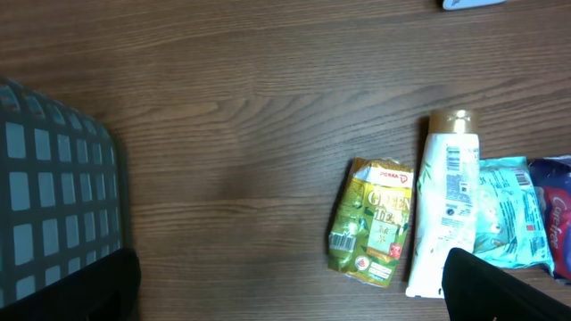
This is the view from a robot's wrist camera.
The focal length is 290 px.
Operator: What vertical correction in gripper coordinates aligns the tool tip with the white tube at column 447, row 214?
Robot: Shift 114 mm down.
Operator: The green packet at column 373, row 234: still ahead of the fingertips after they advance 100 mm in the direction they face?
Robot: Yes
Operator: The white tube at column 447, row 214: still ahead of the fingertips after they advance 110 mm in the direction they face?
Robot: Yes
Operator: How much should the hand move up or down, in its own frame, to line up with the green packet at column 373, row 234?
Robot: Move the gripper 136 mm down.
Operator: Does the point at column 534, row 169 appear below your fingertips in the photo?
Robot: No.
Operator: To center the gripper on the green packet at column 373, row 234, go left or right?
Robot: From what I can see, right.
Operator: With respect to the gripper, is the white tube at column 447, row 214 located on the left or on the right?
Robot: It's right for the white tube at column 447, row 214.
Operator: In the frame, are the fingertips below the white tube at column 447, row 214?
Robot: Yes.
